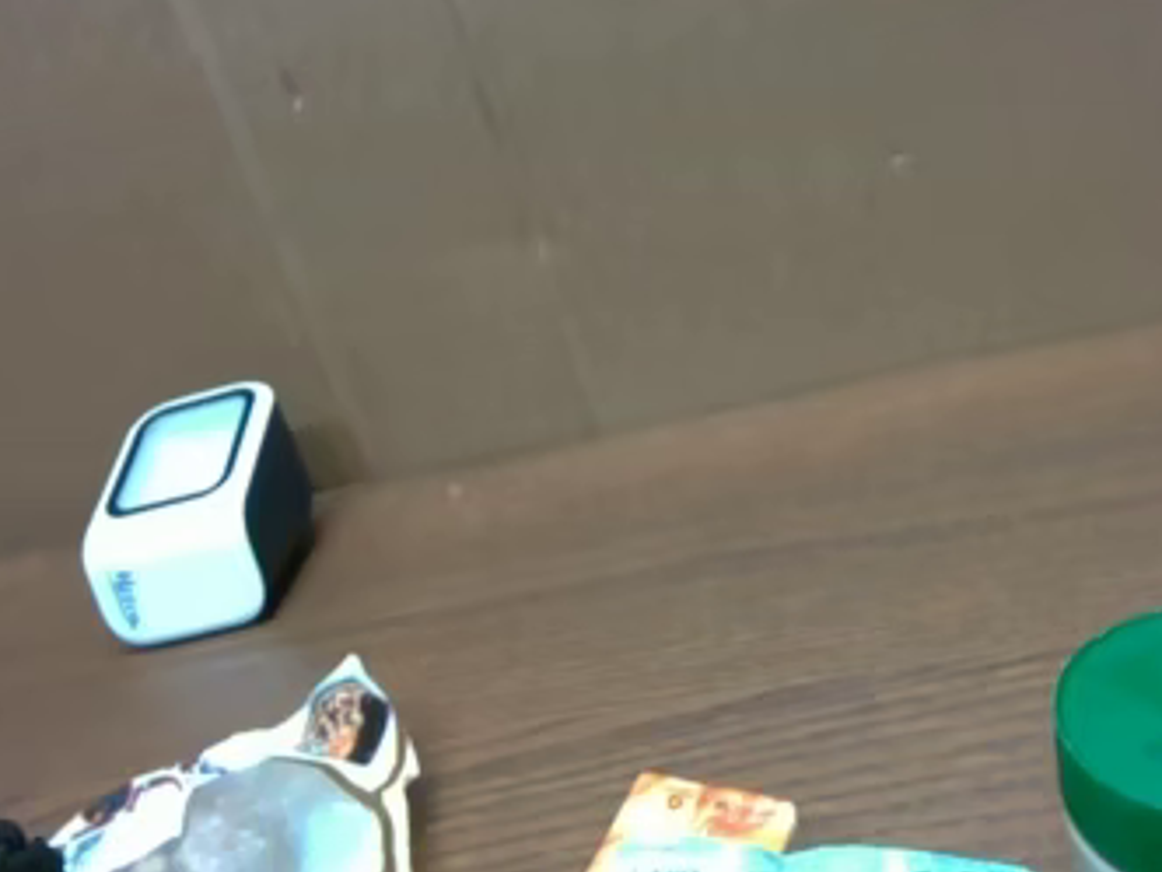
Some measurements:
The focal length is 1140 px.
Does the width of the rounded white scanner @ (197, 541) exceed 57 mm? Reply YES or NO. YES
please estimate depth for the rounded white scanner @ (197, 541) 549 mm
